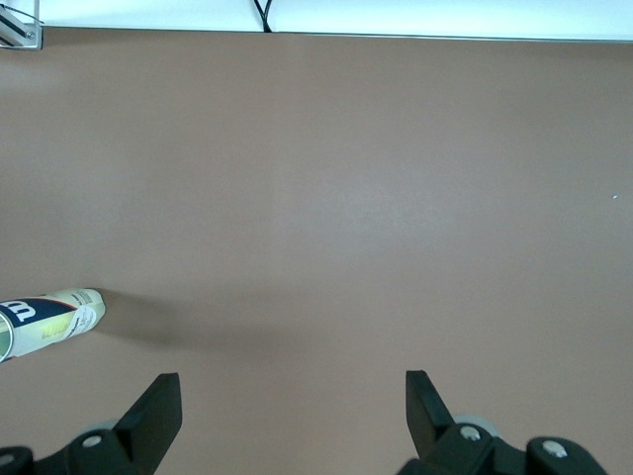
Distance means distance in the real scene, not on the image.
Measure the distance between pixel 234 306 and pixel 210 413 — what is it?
0.187 meters

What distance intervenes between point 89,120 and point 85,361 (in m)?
0.413

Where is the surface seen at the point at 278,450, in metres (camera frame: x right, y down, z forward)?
(-0.069, 0.360, 0.646)

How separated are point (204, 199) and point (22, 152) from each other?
0.323 meters

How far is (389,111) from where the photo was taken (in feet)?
2.128

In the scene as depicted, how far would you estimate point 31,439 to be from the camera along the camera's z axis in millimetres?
645

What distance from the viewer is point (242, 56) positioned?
2.132ft

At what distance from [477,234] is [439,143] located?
6.52 inches

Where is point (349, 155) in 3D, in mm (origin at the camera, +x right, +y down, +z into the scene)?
(52, -141, 648)

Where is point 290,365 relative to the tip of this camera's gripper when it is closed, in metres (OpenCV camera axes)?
(-0.037, 0.154, 0.483)

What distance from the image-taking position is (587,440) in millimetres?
646

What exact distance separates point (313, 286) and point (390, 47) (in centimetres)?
42.9

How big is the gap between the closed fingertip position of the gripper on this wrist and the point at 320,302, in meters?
0.486

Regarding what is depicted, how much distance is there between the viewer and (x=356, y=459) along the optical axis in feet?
2.119

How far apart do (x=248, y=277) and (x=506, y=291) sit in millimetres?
439

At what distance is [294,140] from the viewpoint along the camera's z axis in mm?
649

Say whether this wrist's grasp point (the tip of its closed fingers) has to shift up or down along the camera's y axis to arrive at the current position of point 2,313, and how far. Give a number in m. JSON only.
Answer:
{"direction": "down", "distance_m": 0.029}

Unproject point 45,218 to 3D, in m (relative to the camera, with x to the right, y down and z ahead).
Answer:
(-0.468, -0.036, 0.648)

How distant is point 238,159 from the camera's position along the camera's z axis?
64.8 centimetres

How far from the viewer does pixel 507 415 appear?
0.646 m

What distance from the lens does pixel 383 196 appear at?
2.126ft

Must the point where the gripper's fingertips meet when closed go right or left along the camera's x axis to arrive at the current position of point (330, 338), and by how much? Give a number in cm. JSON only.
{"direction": "right", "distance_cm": 3.1}
